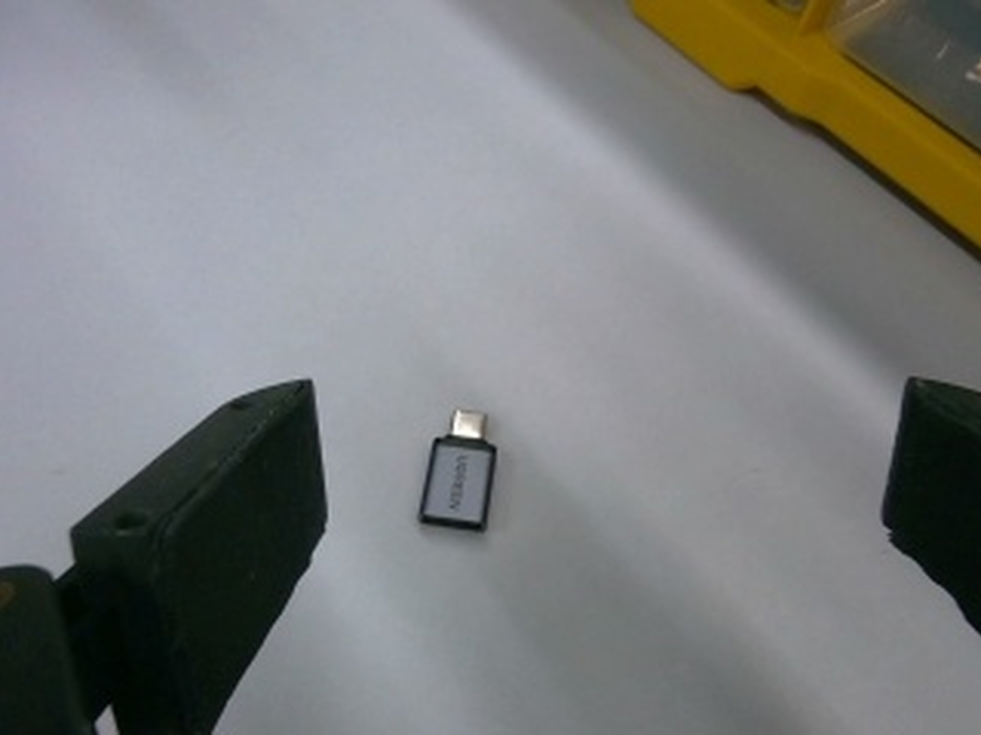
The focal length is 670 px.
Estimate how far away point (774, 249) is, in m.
0.192
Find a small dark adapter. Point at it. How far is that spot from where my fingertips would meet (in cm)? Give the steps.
Where the fingertips would meet: pixel (600, 406), depth ≈ 11.2 cm
Small dark adapter: pixel (461, 467), depth ≈ 14.6 cm
Ahead = object depth − fingertip depth = 14.6 − 11.2 = 3.4 cm
Right of the fingertips ≈ -2.8 cm
Down from the fingertips ≈ 1.5 cm
Distance = √(ahead² + right² + down²) = √(3.4² + (-2.8)² + 1.5²) = 4.7 cm
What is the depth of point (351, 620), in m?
0.130
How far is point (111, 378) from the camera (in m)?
0.148
